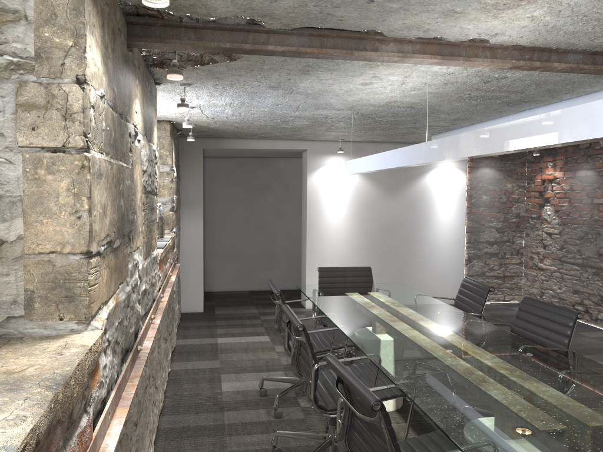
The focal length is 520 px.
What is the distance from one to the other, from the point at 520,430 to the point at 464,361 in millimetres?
702

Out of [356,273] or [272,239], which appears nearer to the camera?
[356,273]

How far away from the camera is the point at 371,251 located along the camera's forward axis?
6.81m

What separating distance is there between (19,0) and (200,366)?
355 centimetres

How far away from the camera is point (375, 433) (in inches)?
70.5

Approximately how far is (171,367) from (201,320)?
166 cm

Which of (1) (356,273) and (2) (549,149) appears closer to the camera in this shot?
(1) (356,273)

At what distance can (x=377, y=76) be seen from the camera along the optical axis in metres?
3.05

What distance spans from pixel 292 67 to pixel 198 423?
2250 mm

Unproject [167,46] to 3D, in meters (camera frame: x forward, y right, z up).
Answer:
(2.17, -0.56, 0.74)

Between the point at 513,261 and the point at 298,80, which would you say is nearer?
the point at 298,80

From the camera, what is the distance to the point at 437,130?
18.0 ft

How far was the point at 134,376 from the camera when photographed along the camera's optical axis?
6.19 feet

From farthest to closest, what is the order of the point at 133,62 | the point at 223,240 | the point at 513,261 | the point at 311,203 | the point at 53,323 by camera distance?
the point at 223,240
the point at 311,203
the point at 513,261
the point at 133,62
the point at 53,323

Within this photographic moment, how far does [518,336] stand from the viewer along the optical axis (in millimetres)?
2774

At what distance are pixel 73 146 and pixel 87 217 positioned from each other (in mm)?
186

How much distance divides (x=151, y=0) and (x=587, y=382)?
2.12 m

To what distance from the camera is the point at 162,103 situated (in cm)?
404

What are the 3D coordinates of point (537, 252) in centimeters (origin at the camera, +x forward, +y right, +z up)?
(550, 249, -28)

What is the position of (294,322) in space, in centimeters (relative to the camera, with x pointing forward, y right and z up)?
(256, -4, -48)

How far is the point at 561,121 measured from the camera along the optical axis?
172 centimetres

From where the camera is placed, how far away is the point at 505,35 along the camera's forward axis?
7.41 feet

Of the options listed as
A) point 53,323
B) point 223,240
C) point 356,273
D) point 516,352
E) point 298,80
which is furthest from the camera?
point 223,240
